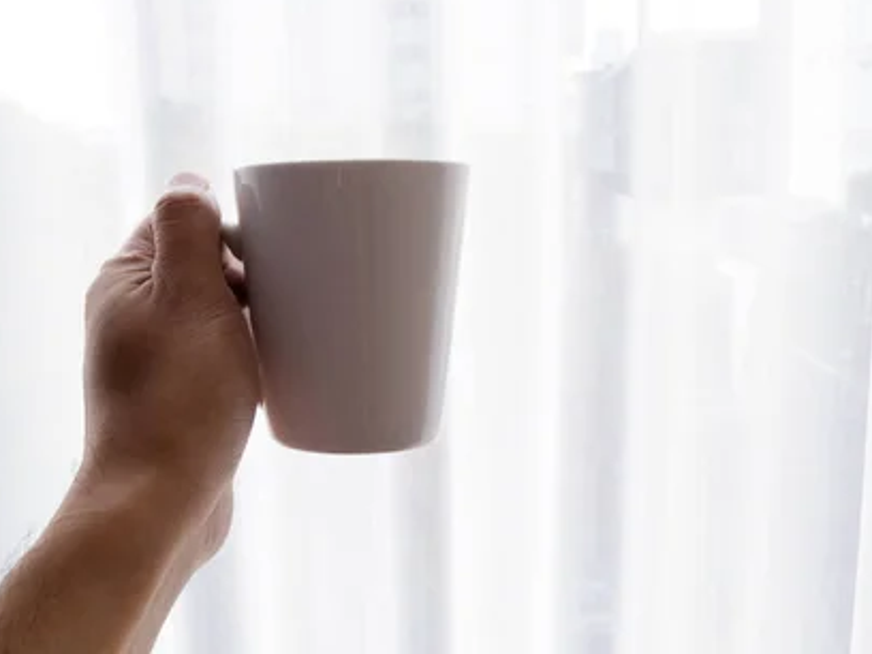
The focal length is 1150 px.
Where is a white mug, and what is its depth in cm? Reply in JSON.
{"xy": [351, 296], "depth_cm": 41.9}
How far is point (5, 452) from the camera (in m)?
0.627
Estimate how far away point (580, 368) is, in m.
0.606
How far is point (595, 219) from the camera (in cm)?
59.1
